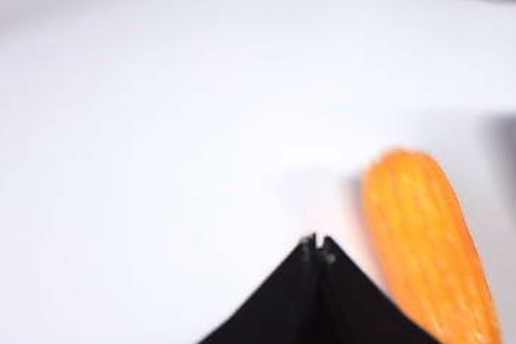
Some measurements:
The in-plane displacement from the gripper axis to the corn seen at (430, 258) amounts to 2.2 in right and 4.1 in down.
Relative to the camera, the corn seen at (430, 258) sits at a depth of 12.9 in.
